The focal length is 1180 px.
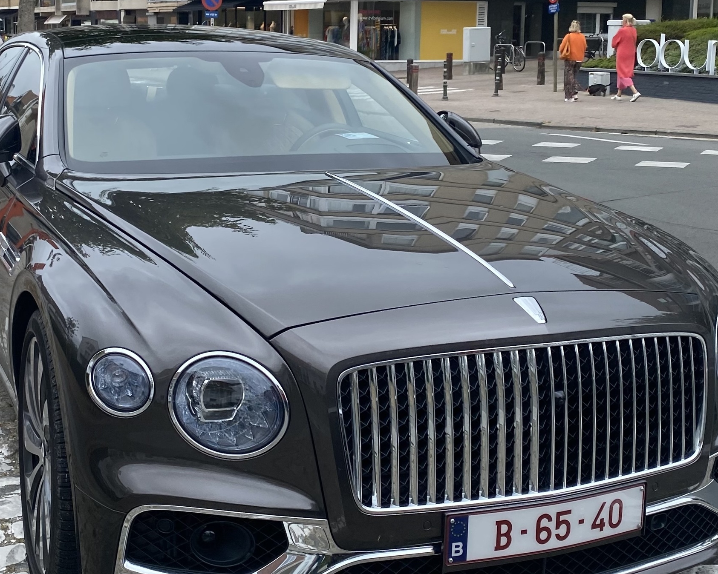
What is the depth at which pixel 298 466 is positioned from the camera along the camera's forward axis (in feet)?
8.59

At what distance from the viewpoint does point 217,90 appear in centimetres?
444

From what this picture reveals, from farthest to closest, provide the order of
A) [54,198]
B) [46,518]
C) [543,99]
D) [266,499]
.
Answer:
[543,99] > [54,198] > [46,518] > [266,499]

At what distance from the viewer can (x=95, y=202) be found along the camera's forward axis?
3.63 m

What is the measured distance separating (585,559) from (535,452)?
0.36 m

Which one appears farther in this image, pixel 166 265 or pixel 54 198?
pixel 54 198

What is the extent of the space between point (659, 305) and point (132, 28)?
2.90 m

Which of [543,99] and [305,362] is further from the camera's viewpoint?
[543,99]

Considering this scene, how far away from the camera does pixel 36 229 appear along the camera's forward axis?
11.8 ft

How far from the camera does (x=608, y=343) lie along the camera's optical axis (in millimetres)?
2849

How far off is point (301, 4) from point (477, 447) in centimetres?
4779

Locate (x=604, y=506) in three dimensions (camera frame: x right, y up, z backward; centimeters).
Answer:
(58, -52, -284)

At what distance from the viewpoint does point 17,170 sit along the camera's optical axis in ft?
13.8

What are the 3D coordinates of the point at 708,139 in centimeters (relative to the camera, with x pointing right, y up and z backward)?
(539, 227, -1863)

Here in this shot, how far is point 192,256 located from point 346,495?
0.81 m

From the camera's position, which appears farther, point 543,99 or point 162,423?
point 543,99

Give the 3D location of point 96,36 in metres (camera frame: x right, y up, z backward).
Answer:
(-1.09, 1.04, -4.89)

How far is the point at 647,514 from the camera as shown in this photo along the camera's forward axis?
2947 mm

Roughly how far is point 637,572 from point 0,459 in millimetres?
2598

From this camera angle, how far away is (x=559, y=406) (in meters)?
2.77

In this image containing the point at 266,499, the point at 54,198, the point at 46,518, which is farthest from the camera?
the point at 54,198

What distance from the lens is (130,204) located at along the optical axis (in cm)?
360

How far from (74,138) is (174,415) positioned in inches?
70.8
